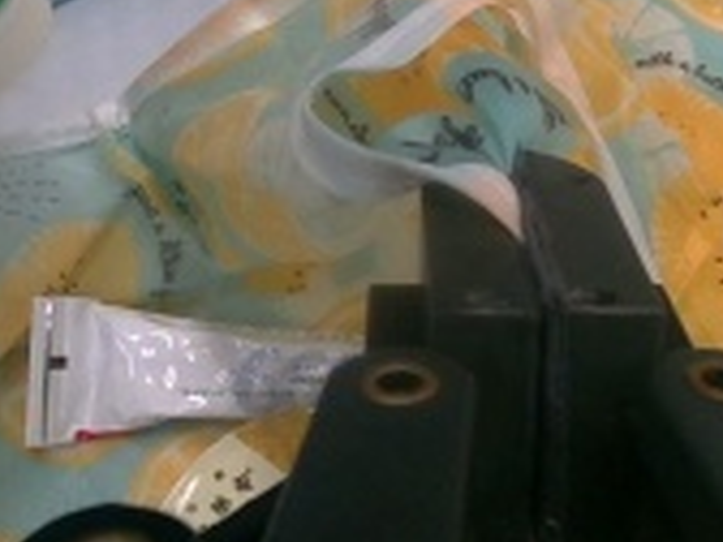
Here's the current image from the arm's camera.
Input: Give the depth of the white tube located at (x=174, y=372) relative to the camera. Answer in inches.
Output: 8.6 in
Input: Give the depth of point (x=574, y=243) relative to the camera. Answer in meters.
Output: 0.091 m
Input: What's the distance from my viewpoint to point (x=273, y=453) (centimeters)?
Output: 19.9 cm
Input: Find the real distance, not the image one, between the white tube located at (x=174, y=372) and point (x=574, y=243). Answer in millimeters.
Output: 144 mm
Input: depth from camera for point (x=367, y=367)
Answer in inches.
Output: 3.0 in
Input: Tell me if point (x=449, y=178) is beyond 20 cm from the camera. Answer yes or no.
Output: no
